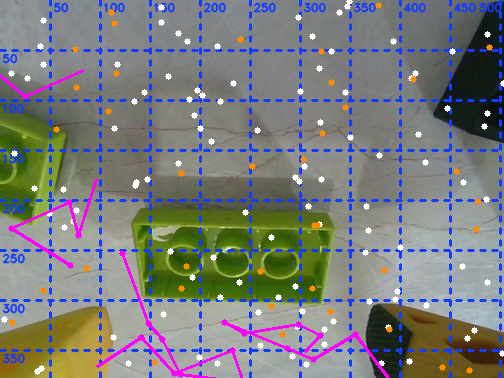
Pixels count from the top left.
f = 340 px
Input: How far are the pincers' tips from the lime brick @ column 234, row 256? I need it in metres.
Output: 0.03
